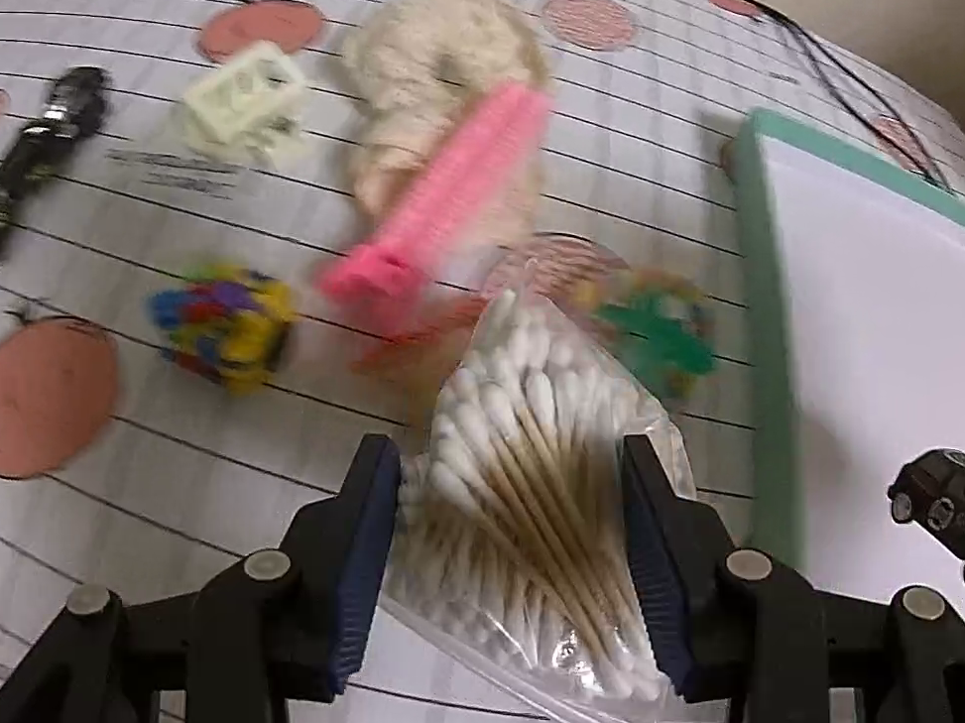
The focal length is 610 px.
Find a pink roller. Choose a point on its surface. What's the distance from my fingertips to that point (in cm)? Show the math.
Where the fingertips would meet: at (499, 455), depth ≈ 13.1 cm
Pink roller: at (390, 270), depth ≈ 20.0 cm
Forward = object depth - fingertip depth = 20.0 - 13.1 = 6.9 cm
Right of the fingertips ≈ -3.6 cm
Down from the fingertips ≈ -4.4 cm
Straight-line distance = √(forward² + right² + down²) = √(6.9² + (-3.6)² + (-4.4)²) = 8.9 cm
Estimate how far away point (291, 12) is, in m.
0.30
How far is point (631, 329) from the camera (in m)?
0.23
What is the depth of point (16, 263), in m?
0.19
